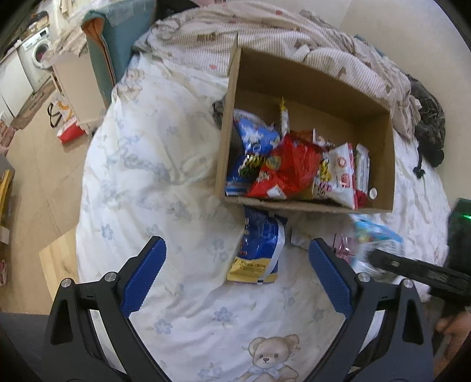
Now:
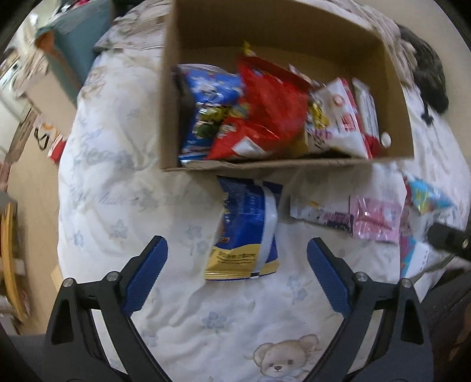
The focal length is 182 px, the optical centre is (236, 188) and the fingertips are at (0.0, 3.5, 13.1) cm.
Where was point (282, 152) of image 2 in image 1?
[295, 196]
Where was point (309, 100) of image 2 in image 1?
[321, 160]
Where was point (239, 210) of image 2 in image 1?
[259, 233]
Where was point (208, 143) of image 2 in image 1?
[246, 181]
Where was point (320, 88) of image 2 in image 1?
[330, 148]
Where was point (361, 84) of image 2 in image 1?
[362, 147]
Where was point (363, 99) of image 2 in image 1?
[361, 161]
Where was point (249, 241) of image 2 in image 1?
[264, 255]
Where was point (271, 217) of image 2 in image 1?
[280, 241]
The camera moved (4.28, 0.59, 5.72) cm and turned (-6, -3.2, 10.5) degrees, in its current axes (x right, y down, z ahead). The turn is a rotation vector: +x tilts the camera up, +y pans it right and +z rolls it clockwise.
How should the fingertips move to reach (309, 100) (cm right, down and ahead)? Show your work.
Match in image 1: (321, 160)
Lens distortion: too large to triangulate
Estimated depth ≈ 17.1 cm
Right of the camera ≈ 8.0 cm
Down from the camera ≈ -9.7 cm
Offset = (right, down, depth) - fingertips = (8.0, -9.7, 17.1) - (0.0, 3.5, 13.1) = (8.0, -13.2, 4.0) cm
Between the fingers? no
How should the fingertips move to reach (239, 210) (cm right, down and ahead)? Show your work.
Match in image 1: (259, 233)
Lens distortion: small
Corrected for the turn = (259, 233) rotated by (6, 3.2, -10.5) degrees = (275, 208)
Disparity in x = 275 - 239 = 36 px
Pixels from centre = 275 - 236 = 39 px
Depth = (focal length * move right - pixels from centre * move ahead) / disparity = (182 * 4.28 - 39 * 5.72) / 36 = (778.96 - 223.08) / 36 = 555.88 / 36 = 15.4 cm
Right of the camera = (x - centre x) * depth / focal length = (239 - 236) * 15.4 / 182 = 0.3 cm
Down from the camera = (y - centre y) * depth / focal length = (210 - 188) * 15.4 / 182 = 1.9 cm
Offset = (right, down, depth) - fingertips = (0.3, 1.9, 15.4) - (0.0, 3.5, 13.1) = (0.3, -1.6, 2.3) cm
Between the fingers? no
